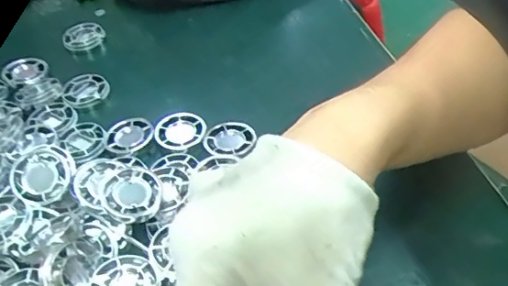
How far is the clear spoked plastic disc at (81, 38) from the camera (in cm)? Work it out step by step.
Endpoints: (62, 42), (105, 31)
True span ≈ 4.5 cm
Span in the image = √((105 - 62)² + (42 - 31)²) = 44 px
Focal length ≈ 520 px
Depth = focal length × true span / span in the image = 520 × 4.5 / 44 = 53.2 cm
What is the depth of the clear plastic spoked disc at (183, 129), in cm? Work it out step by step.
Endpoints: (154, 131), (206, 131)
True span ≈ 4.0 cm
Span in the image = 206 - 154 = 52 px
Depth = focal length × true span / span in the image = 520 × 4.0 / 52 = 40.0 cm
